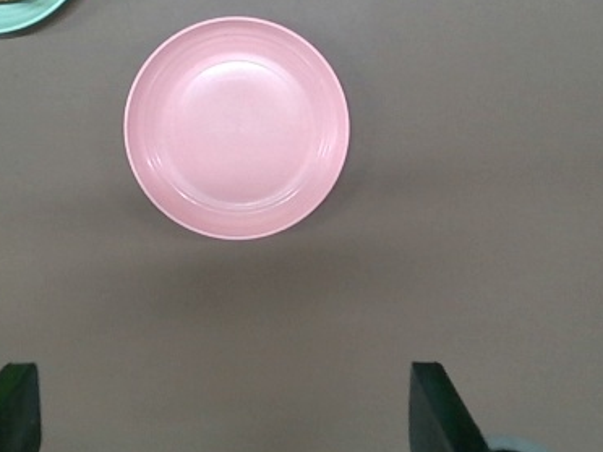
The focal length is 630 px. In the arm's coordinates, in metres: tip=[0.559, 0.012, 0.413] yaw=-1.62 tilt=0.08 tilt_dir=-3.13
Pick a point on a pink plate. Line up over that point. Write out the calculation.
Pink plate: pixel (237, 128)
Spot straight below the gripper: (252, 133)
Error right in the image ≈ -0.013 m
Error up in the image ≈ 0.005 m
Image right, in the arm's axes = (cos(yaw), sin(yaw)) = (cos(-1.62), sin(-1.62)) = (-0.049, -0.999)
Image up, in the arm's axes = (-sin(yaw), cos(yaw)) = (0.999, -0.049)
Move = error right × image right + error up × image up = -0.013 × (-0.049, -0.999) + 0.005 × (0.999, -0.049) = (0.006, 0.013) m
Goal = tip + move = (0.559, 0.012) + (0.006, 0.013) = (0.565, 0.025) m
Distance to move = √(0.006² + 0.013²) = 0.014 m
Lined up to begin with (within 0.02 m)? 0.014 < 0.02, so yes
